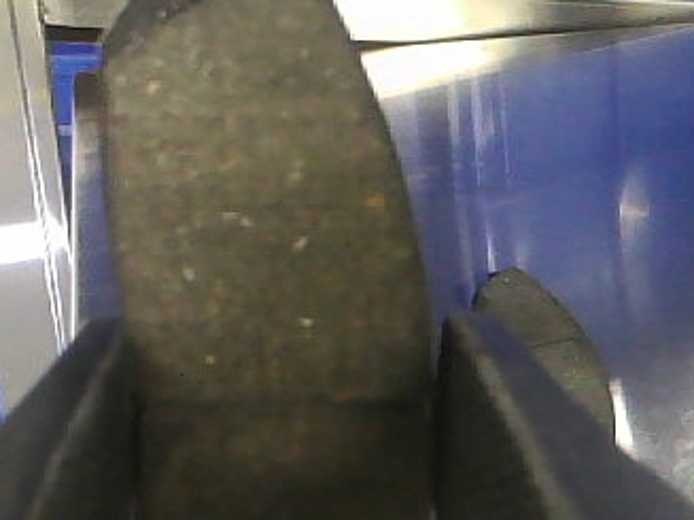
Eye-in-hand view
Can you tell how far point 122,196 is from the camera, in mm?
106
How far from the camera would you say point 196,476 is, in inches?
4.3
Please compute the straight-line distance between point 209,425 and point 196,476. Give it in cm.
0.6
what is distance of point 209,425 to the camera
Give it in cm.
10.9
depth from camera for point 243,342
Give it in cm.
10.8
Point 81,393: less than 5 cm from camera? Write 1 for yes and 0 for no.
0
